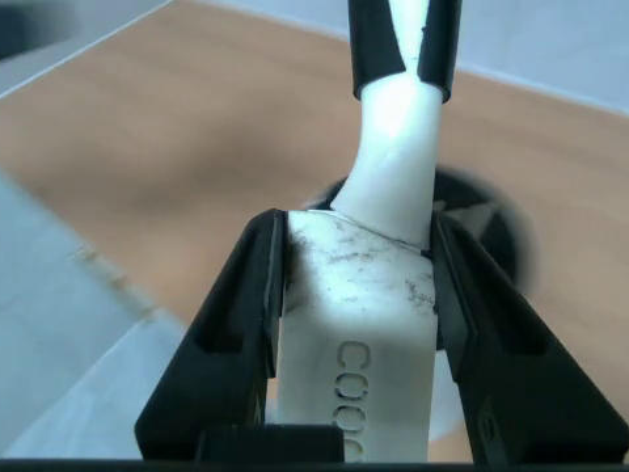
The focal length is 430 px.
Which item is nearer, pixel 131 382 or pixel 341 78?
pixel 341 78

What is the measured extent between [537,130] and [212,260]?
19.81 inches

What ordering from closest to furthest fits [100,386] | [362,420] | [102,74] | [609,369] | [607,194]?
[362,420] < [609,369] < [607,194] < [102,74] < [100,386]

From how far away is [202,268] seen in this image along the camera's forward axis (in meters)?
0.56

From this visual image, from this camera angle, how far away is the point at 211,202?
2.074ft

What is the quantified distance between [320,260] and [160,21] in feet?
3.56

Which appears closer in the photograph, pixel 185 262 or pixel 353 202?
pixel 353 202

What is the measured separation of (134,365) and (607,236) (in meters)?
1.34

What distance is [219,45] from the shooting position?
950 mm

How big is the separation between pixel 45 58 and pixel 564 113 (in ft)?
3.19

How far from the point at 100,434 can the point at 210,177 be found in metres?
1.02

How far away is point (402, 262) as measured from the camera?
0.12 metres

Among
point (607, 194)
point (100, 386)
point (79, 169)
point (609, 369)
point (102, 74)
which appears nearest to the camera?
point (609, 369)

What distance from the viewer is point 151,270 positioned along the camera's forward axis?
568 millimetres

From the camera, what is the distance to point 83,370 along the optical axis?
1.35 meters

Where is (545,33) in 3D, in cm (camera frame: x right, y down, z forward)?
(32.1, -28.1, 58.3)

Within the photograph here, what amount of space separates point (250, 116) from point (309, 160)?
17.5cm

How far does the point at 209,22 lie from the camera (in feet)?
3.37

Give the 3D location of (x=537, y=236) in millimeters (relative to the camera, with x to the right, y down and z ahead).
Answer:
(267, 1, 506)

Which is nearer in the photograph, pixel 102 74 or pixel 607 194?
pixel 607 194

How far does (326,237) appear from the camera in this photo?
125 millimetres

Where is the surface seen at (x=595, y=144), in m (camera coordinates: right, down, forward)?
(0.394, -0.128, 0.587)

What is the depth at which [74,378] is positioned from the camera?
1.34m
